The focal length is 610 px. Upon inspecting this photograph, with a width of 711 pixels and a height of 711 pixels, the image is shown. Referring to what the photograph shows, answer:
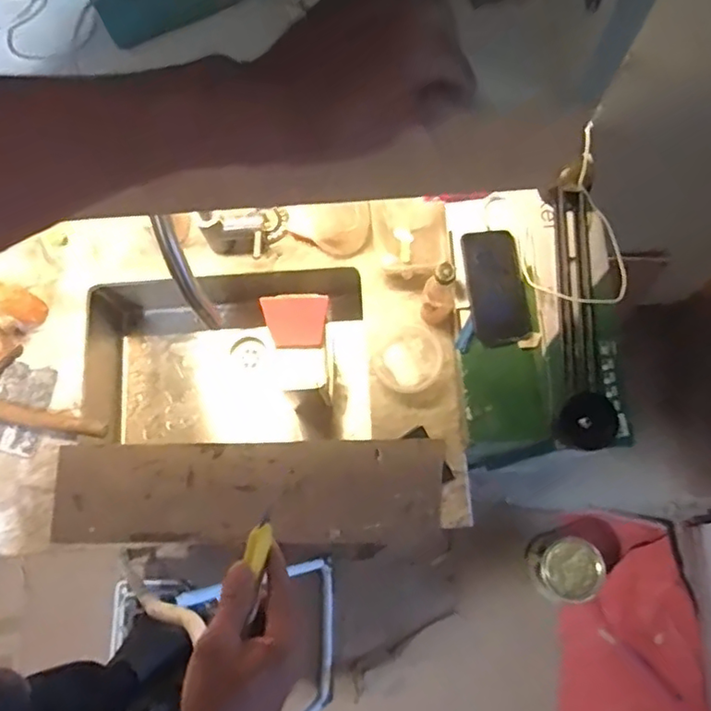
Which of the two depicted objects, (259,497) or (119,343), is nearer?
(259,497)

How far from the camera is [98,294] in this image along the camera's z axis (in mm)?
1246

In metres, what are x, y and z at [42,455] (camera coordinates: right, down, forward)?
(-0.521, 0.167, 1.020)

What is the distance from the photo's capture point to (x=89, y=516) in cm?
100.1

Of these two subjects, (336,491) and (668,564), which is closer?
(336,491)

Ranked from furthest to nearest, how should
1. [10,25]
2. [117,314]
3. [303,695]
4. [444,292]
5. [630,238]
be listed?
[303,695] → [630,238] → [117,314] → [444,292] → [10,25]

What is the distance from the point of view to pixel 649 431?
5.640 ft

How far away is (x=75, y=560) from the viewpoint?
1.861 meters

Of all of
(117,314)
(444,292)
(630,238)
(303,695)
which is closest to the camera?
(444,292)

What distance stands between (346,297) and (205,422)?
0.394 metres

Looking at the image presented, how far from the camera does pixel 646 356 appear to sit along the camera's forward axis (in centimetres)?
178.2

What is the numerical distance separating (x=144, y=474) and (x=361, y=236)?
1.792ft

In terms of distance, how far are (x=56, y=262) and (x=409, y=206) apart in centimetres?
63.4

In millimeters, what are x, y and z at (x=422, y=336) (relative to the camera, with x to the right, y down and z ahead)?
(112, -32, 1021)

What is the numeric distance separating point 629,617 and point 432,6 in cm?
187.2

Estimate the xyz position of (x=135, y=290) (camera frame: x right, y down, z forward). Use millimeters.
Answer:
(-465, -137, 1293)

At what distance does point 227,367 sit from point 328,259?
36.4cm

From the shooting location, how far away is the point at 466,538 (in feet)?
6.215

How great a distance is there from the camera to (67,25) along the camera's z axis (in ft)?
1.334

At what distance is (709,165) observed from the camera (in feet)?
4.542

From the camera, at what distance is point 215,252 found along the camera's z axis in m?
1.096

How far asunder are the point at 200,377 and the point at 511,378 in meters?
0.698

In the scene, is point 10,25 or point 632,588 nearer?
point 10,25
